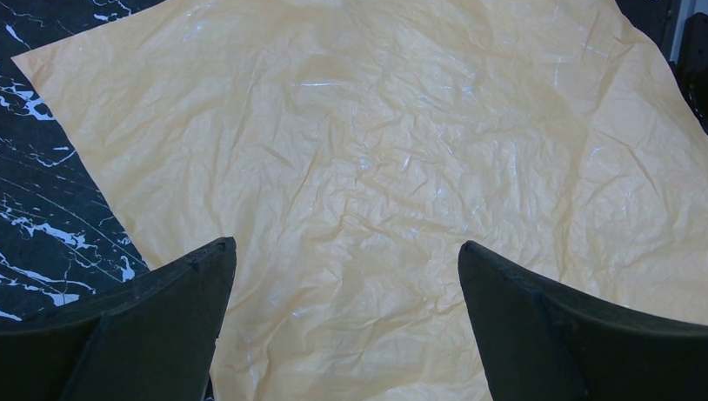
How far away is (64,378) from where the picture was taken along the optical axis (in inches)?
2.38

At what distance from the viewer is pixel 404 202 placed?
34.4 cm

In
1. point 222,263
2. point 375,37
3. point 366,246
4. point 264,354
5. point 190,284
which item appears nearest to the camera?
point 190,284

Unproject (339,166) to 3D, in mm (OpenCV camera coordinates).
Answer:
(-13, -30, 339)

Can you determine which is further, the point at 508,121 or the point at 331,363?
the point at 508,121

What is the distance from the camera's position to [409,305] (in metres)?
0.33

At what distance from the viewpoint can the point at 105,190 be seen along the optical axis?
305 millimetres

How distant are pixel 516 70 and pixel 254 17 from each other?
264 mm

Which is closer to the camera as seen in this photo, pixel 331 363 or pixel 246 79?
pixel 331 363

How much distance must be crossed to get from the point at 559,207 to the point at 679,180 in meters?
0.14

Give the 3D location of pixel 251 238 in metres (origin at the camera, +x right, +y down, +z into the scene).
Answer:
(-0.086, 0.032, 0.316)

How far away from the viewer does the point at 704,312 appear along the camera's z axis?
37.1 centimetres

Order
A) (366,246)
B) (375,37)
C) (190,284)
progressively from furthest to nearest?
(375,37) > (366,246) > (190,284)

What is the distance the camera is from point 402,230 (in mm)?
339

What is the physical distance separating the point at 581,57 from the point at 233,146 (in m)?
0.36

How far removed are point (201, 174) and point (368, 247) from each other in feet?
0.51

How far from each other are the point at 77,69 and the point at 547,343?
0.38 m

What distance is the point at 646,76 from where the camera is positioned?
0.40m

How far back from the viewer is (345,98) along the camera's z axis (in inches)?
13.74

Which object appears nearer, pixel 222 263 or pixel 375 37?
pixel 222 263

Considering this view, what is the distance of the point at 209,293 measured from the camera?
0.12 metres

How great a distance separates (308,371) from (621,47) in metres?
0.45

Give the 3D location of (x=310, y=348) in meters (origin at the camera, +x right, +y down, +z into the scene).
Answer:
(-0.035, 0.121, 0.306)
